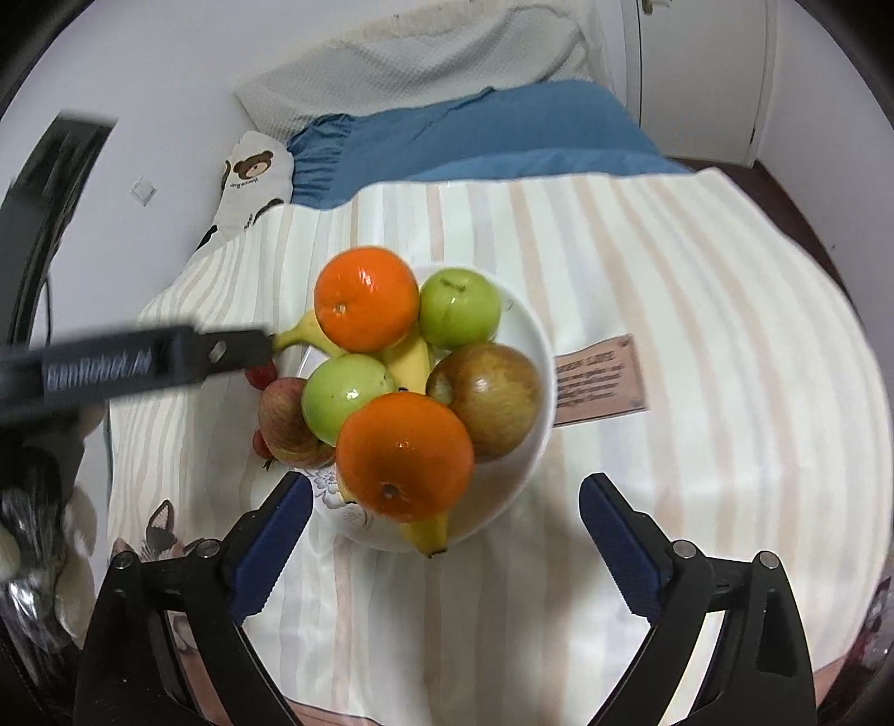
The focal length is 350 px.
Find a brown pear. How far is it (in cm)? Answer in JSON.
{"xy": [492, 400], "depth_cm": 16.5}
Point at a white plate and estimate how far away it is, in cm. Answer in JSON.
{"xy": [531, 347], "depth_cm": 20.0}
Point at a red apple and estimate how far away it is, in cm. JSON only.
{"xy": [285, 422], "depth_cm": 20.2}
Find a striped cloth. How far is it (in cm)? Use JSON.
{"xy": [699, 335], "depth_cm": 16.7}
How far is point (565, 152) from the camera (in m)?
0.290
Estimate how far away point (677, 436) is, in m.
0.156
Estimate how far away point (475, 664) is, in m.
0.150
